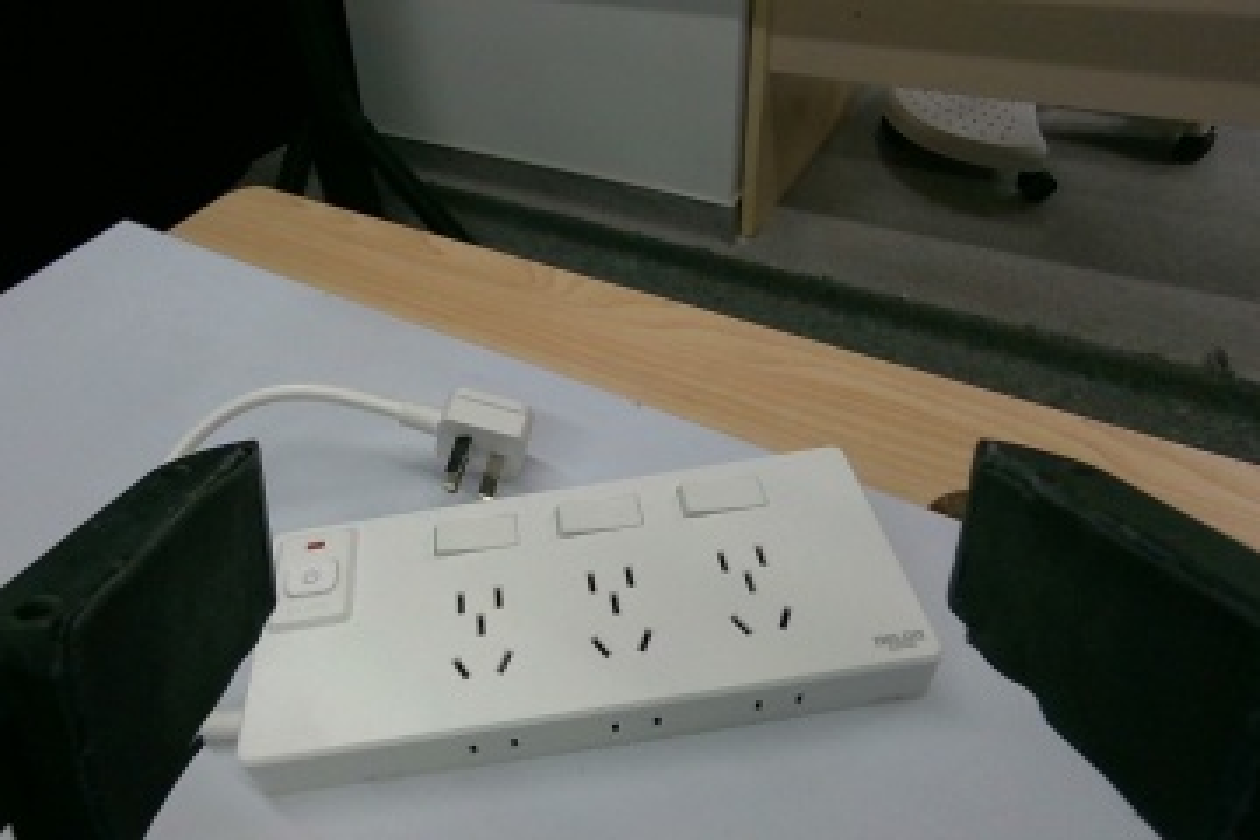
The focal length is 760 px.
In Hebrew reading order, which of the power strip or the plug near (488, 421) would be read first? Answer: the power strip
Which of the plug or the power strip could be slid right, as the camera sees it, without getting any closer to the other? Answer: the power strip
